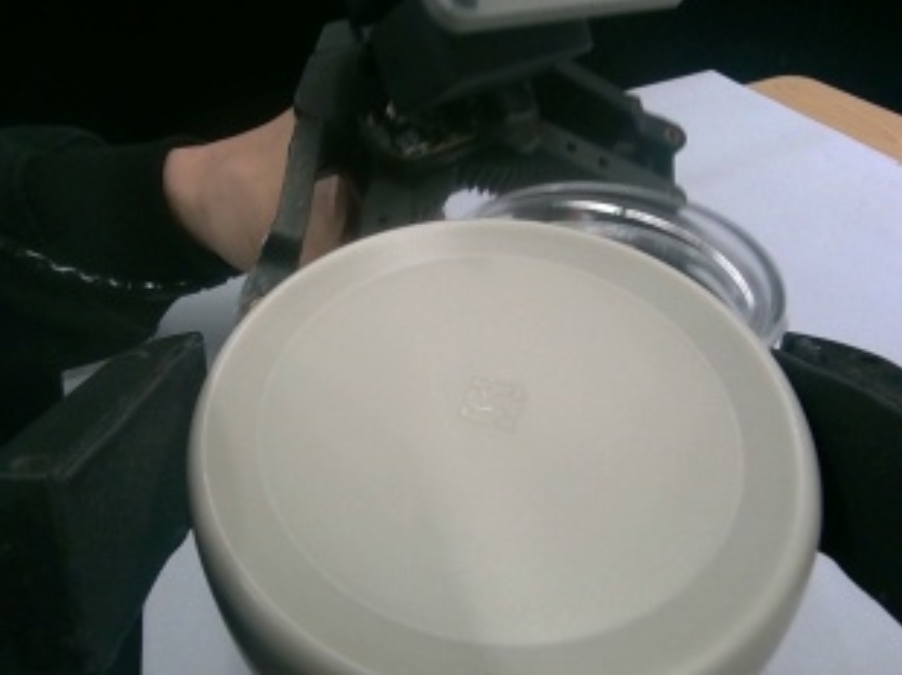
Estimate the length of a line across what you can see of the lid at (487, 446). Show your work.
Physical size ~ 7.2 cm
Opposite edges: (190, 446), (813, 446)
Size in pixels = 813 - 190 = 623 px
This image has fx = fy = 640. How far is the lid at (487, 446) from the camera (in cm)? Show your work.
Depth = focal length * physical size / size in pixels = 640 * 7.2 / 623 = 7.4 cm
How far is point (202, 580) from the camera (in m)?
0.251
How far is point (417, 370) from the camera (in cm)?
8.1
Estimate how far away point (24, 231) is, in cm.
23.8
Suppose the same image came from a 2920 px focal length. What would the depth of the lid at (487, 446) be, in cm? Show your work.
Depth = focal length * physical size / size in pixels = 2920 * 7.2 / 623 = 33.7 cm
